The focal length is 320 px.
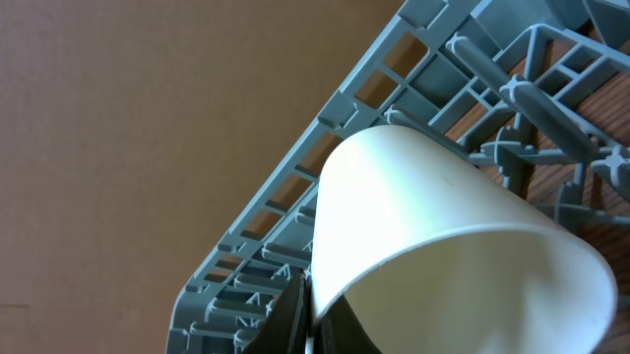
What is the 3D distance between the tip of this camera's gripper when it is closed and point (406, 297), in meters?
0.062

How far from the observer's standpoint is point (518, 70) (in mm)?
237

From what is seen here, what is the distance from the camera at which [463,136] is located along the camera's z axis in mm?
244

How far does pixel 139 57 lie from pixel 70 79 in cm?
6.4

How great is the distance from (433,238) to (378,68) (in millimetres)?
198

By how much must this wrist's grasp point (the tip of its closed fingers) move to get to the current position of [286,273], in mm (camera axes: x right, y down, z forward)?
(-30, 83, 286)

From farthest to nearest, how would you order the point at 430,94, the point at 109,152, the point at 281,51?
the point at 109,152 > the point at 281,51 > the point at 430,94

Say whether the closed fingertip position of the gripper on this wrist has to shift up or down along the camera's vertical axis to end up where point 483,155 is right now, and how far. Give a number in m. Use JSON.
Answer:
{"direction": "up", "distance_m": 0.049}

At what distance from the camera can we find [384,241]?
2.94 inches

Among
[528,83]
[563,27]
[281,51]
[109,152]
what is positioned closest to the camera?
[528,83]

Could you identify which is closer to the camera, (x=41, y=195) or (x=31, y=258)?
(x=41, y=195)

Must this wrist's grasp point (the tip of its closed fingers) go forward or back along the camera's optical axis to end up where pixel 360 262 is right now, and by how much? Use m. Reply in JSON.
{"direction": "back", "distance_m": 0.021}

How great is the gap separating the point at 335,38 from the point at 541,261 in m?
0.245

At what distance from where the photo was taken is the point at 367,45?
0.295m

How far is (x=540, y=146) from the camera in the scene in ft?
0.684

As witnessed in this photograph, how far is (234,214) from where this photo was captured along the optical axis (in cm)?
42.4

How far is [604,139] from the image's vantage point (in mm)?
173

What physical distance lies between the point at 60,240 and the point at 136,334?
29.3 cm

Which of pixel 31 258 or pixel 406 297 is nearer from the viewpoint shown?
pixel 406 297

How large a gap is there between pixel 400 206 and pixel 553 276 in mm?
64

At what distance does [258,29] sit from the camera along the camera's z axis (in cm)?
27.2

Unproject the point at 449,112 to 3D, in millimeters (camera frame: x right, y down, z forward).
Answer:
(115, -53, 268)

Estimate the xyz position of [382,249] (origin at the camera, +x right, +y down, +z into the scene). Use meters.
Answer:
(0.016, 0.017, 0.073)

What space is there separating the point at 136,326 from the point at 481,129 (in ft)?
2.105

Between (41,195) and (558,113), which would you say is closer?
(558,113)

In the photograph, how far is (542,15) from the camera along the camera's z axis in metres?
0.211

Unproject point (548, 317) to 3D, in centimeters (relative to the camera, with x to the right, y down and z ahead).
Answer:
(7.8, 4.7, 10.5)
